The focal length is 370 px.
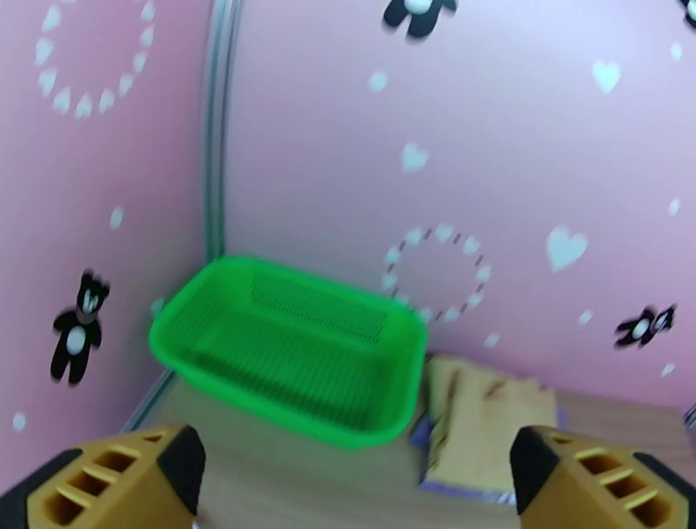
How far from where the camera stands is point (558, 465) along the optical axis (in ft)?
0.216

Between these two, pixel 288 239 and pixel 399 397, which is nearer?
pixel 399 397

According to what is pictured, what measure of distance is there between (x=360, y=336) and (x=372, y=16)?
0.495 metres

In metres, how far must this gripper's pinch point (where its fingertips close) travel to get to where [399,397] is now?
0.387

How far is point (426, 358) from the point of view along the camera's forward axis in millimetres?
631

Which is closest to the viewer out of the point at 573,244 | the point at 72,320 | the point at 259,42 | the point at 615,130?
the point at 72,320

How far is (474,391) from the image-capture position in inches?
20.22

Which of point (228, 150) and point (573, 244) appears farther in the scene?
point (228, 150)

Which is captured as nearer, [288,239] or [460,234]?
[460,234]

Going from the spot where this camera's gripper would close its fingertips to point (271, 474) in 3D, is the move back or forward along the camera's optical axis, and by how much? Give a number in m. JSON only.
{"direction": "forward", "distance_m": 0.318}

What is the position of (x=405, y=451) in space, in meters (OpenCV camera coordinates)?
(0.074, 0.255, 0.469)

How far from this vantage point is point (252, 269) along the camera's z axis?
0.613 m

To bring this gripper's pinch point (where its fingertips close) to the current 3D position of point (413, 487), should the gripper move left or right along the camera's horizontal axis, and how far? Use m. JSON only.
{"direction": "right", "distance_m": 0.079}

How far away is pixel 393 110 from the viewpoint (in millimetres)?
447

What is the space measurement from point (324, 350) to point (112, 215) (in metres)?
0.392

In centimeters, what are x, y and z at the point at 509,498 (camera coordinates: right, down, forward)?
(22.3, 32.3, 40.6)

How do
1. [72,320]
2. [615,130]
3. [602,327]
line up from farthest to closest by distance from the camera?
[602,327] > [615,130] > [72,320]

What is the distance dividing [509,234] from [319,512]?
0.455m

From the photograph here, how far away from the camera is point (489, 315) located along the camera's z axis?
0.568 m

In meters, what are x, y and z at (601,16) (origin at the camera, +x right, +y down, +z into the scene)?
(0.329, -0.338, 0.289)

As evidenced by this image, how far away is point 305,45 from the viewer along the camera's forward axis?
0.423 metres

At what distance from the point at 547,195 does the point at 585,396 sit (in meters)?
0.429

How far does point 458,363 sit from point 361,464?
0.737 feet

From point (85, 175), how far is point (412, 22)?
16.84 inches

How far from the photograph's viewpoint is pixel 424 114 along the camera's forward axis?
44.0 cm

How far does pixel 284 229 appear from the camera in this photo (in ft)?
1.910

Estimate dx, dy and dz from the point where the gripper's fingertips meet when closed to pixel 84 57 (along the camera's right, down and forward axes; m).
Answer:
(-0.267, -0.258, 0.136)
